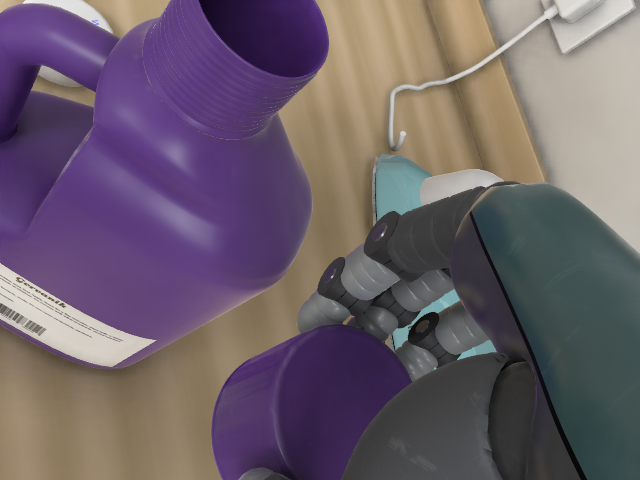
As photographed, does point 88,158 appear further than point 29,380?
No

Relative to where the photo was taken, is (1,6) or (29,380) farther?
(1,6)

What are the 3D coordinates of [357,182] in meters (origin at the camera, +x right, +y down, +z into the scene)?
(0.038, -0.058, 0.617)

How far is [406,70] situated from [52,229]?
1.835ft

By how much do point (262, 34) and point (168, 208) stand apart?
0.076 metres

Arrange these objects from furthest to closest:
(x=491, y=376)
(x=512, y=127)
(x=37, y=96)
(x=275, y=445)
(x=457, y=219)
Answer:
(x=512, y=127) > (x=37, y=96) > (x=275, y=445) > (x=457, y=219) > (x=491, y=376)

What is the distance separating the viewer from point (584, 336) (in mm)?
88

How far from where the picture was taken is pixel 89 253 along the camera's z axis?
0.267m

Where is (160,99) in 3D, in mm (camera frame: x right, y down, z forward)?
(-55, -48, 210)

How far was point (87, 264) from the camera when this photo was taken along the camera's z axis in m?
0.276

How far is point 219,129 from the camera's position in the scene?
0.216 m

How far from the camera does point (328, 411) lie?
18.0 cm

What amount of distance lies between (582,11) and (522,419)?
26.15 inches

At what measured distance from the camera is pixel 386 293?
0.205 m

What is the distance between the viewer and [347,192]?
60.3cm

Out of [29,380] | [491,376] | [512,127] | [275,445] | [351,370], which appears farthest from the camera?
[512,127]

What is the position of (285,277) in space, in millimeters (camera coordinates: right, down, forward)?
(-29, 32, 523)

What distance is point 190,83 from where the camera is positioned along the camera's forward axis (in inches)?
7.88

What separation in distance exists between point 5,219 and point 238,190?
0.389 ft

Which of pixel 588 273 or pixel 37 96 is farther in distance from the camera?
pixel 37 96

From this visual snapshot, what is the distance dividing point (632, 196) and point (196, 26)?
57.5 centimetres

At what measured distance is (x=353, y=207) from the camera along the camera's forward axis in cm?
60.1

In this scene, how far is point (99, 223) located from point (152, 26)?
80 mm
